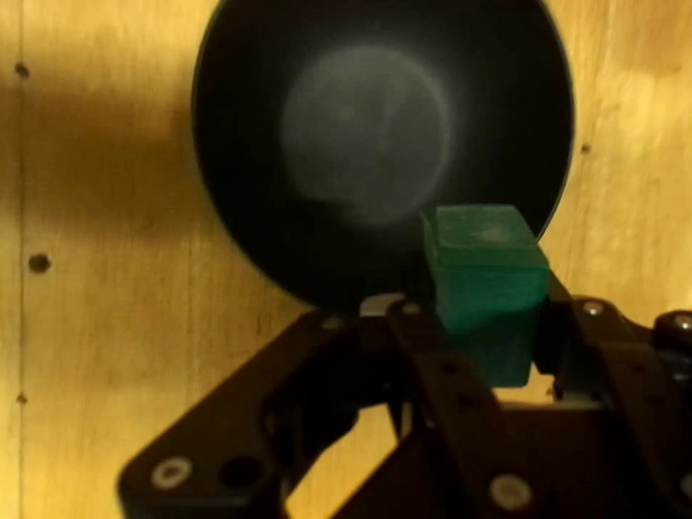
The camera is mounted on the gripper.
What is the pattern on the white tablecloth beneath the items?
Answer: There is no white tablecloth in view, as the items are above a bare, light-coloured wooden surface.
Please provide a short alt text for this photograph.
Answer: A robotic gripper holds a green block near the rim of a black bowl on a wooden surface.
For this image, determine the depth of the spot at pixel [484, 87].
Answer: around 28.1 cm
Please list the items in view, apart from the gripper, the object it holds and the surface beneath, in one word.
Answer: Bowl
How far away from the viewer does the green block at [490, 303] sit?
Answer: around 14.0 cm
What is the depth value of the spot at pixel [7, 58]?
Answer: around 26.2 cm
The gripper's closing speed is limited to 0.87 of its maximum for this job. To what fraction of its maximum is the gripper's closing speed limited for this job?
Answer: The gripper's closing speed is limited to 0.87 of its maximum.
